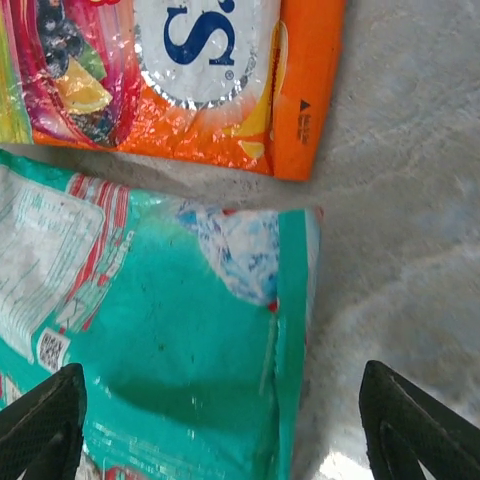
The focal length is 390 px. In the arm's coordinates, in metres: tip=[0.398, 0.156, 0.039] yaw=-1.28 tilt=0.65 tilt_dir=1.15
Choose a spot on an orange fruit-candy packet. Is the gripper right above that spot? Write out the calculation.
Orange fruit-candy packet: at (213, 82)
Spot straight below the gripper: (224, 383)
Error right in the picture ≈ -0.012 m
Error up in the picture ≈ 0.079 m
Picture right, in the arm's axes = (cos(yaw), sin(yaw)) = (cos(-1.28), sin(-1.28)) = (0.287, -0.958)
Picture up, in the arm's axes = (-sin(yaw), cos(yaw)) = (0.958, 0.287)
Move = error right × picture right + error up × picture up = -0.012 × (0.287, -0.958) + 0.079 × (0.958, 0.287) = (0.072, 0.034) m
New position = tip + move = (0.398, 0.156) + (0.072, 0.034) = (0.470, 0.190) m
Length of the move = √(0.072² + 0.034²) = 0.080 m
Lined up (within 0.02 m)? 0.080 ≥ 0.02, so no
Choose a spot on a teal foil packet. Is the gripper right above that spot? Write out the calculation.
Teal foil packet: at (177, 299)
Spot straight below the gripper: (224, 383)
Error right in the picture ≈ -0.013 m
Error up in the picture ≈ 0.020 m
Picture right, in the arm's axes = (cos(yaw), sin(yaw)) = (cos(-1.28), sin(-1.28)) = (0.287, -0.958)
Picture up, in the arm's axes = (-sin(yaw), cos(yaw)) = (0.958, 0.287)
Move = error right × picture right + error up × picture up = -0.013 × (0.287, -0.958) + 0.020 × (0.958, 0.287) = (0.015, 0.018) m
New position = tip + move = (0.398, 0.156) + (0.015, 0.018) = (0.413, 0.174) m
Length of the move = √(0.015² + 0.018²) = 0.023 m
Lined up (within 0.02 m)? 0.023 ≥ 0.02, so no
